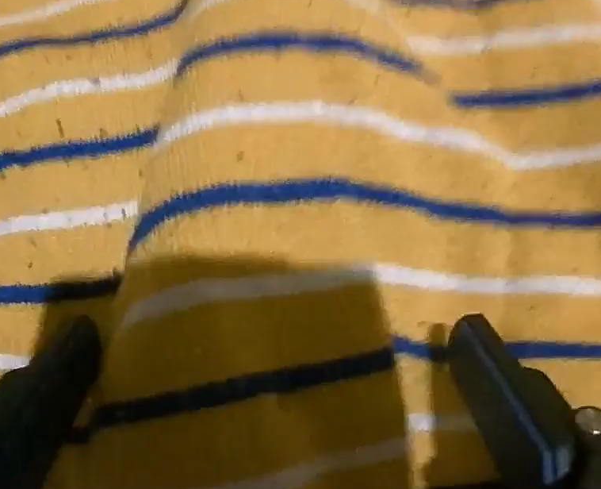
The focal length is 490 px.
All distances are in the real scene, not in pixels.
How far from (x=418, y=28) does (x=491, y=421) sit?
0.467 feet

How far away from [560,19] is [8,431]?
218mm

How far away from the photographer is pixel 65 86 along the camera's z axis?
153mm

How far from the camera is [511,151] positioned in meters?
0.16

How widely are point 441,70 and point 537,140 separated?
44mm

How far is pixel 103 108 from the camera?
0.499 feet

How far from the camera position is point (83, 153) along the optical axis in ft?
0.49

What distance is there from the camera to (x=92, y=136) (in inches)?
5.92

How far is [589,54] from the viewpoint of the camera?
155 mm

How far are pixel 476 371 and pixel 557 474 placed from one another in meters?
0.04

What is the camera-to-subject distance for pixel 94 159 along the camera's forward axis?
14.9 centimetres

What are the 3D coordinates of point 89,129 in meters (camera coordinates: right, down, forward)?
(-0.071, -0.038, 0.151)

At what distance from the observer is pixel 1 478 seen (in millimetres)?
63

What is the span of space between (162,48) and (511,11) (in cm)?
13.5

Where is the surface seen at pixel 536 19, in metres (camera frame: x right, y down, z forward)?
(0.095, -0.086, 0.162)

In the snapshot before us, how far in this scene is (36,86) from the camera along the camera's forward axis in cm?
15.2

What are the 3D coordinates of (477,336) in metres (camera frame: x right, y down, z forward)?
(0.040, 0.022, 0.105)
